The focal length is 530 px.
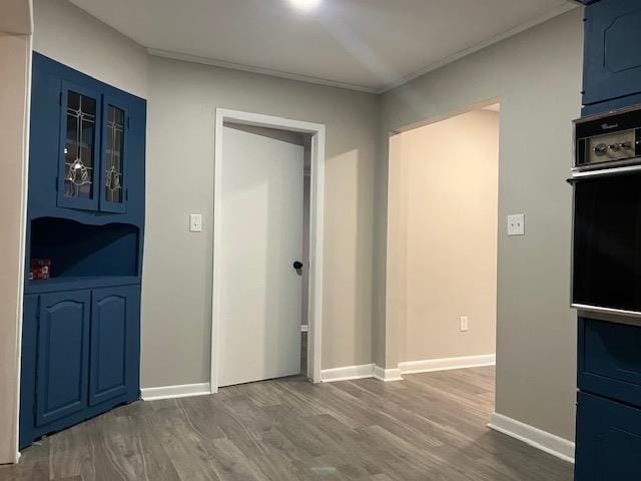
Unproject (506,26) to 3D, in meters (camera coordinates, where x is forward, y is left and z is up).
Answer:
(3.08, -1.07, 1.24)

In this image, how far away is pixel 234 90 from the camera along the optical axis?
3.88 meters

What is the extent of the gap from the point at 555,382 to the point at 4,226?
9.41 feet

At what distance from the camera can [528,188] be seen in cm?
301

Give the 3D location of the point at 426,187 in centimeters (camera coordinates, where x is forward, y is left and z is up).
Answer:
(469, -93, 46)

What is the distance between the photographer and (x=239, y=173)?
4.05 m

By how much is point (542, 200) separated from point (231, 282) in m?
2.24

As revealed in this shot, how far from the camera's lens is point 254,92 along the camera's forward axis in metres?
3.95

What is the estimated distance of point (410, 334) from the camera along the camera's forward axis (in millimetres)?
4570

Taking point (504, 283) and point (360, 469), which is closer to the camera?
point (360, 469)

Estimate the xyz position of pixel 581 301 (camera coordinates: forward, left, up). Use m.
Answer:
(1.89, -0.93, -0.22)

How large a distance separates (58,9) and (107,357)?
201cm

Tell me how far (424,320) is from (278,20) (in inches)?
108

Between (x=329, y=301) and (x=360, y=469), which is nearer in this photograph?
(x=360, y=469)

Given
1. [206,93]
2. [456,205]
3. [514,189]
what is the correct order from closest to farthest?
[514,189] → [206,93] → [456,205]

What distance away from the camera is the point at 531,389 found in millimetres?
2965

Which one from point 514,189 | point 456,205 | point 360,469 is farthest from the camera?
point 456,205

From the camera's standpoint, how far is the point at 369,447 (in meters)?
2.83

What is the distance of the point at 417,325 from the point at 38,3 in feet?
11.6

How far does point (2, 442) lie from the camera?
8.21 feet

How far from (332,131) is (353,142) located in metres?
0.21

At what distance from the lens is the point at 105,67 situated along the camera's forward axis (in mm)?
3256
